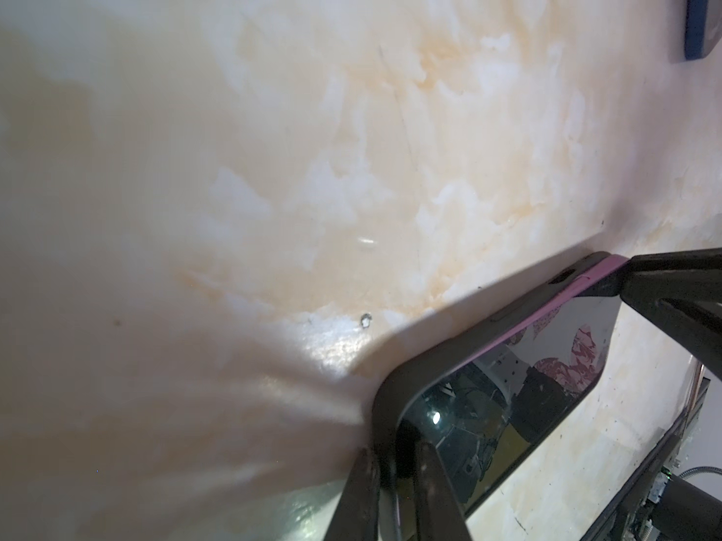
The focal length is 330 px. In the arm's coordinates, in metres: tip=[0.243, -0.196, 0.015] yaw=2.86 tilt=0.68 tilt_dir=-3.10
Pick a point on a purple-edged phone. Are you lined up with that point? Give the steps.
Purple-edged phone: pixel (481, 397)
Going straight down, the gripper lands at: (391, 470)
Gap right in the picture ≈ 0.036 m
Gap up in the picture ≈ 0.010 m
Picture right, in the arm's axes = (cos(yaw), sin(yaw)) = (cos(2.86), sin(2.86)) = (-0.961, 0.278)
Picture up, in the arm's axes = (-sin(yaw), cos(yaw)) = (-0.278, -0.961)
Move = gap right · picture right + gap up · picture up = 0.036 · (-0.961, 0.278) + 0.010 · (-0.278, -0.961) = (-0.037, 0.000) m
Target = tip + move = (0.243, -0.196) + (-0.037, 0.000) = (0.206, -0.196) m
Distance to move = √((-0.037)² + 0.000²) = 0.037 m
Lined up (within 0.02 m)? 0.037 ≥ 0.02, so no
